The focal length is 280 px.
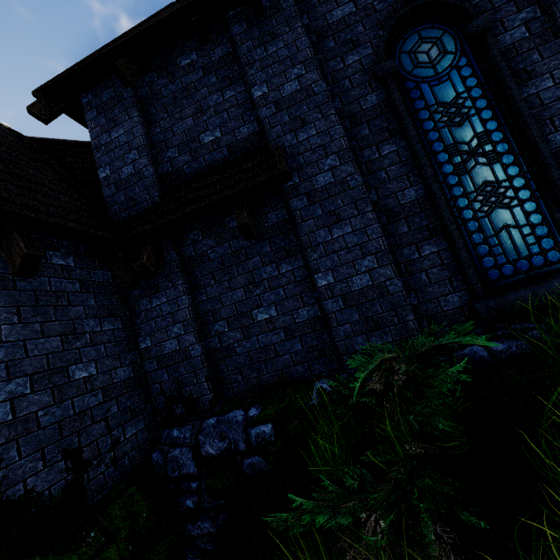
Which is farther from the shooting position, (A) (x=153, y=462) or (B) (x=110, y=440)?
(A) (x=153, y=462)

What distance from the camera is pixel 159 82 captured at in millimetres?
4832

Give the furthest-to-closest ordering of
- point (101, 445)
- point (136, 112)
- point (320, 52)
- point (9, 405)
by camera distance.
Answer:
point (136, 112) > point (320, 52) > point (101, 445) > point (9, 405)

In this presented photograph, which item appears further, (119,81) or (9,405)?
(119,81)

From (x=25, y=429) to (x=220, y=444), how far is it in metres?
2.00

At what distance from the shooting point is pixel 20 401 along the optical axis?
278 cm

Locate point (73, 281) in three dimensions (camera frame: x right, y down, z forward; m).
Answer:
(-2.79, 0.02, 3.78)

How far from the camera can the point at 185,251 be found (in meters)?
4.47

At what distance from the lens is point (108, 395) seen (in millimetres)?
3707

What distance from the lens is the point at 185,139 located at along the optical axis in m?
4.63

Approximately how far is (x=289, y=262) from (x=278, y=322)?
0.89 meters

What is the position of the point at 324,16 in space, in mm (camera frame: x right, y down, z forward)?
(673, -4015, 4262)

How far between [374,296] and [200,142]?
3643 mm

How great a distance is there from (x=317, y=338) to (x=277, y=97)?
3.53 metres

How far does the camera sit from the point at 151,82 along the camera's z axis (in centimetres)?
487

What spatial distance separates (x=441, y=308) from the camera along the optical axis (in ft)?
11.8

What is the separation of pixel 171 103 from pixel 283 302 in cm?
388

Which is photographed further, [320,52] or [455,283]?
[320,52]

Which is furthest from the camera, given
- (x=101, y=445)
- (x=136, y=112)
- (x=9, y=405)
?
(x=136, y=112)

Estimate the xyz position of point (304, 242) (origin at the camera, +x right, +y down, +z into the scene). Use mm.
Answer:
(333, -514, 3869)

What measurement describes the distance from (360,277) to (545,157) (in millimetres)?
2612

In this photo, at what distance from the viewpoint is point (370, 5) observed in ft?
13.5

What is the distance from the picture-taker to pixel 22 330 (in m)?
3.00
